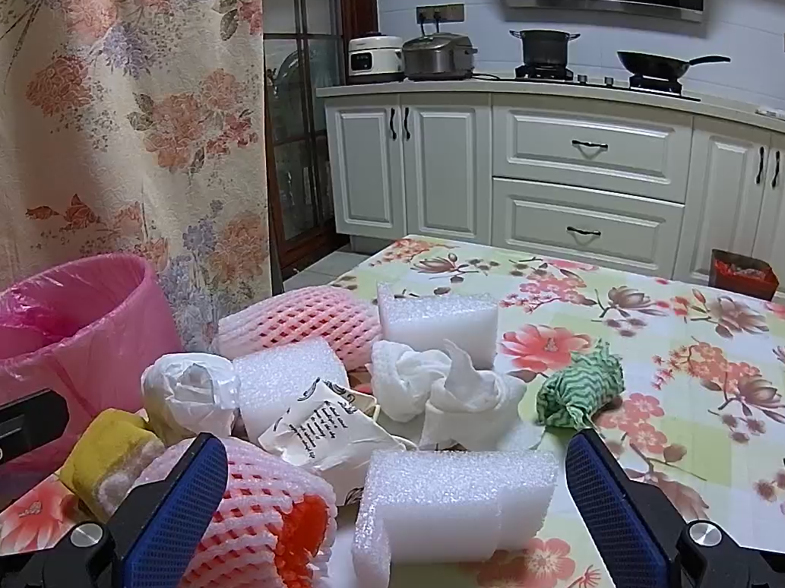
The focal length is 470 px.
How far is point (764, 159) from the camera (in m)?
1.162
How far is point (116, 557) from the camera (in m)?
0.066
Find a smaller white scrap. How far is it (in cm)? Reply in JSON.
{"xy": [443, 507], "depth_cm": 19.3}
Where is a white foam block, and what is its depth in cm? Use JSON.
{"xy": [418, 322], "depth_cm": 33.7}
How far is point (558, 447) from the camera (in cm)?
27.7
